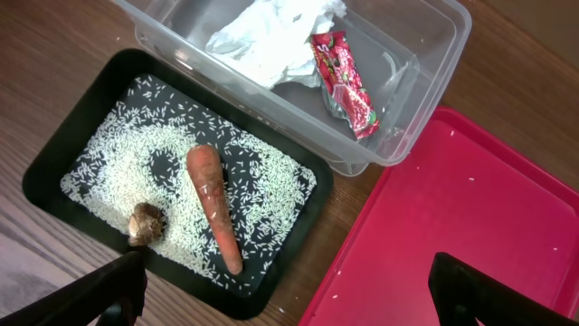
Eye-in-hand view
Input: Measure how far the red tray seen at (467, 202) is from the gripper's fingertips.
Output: Around 0.362 m
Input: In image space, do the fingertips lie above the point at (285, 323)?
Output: Yes
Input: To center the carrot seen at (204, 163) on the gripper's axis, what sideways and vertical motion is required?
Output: 0.089 m to the left; 0.062 m down
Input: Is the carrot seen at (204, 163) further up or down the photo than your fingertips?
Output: Up
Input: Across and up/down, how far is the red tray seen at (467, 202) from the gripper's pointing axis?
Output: 0.228 m to the right; 0.137 m down
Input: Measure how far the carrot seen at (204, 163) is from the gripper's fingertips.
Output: Around 0.230 m
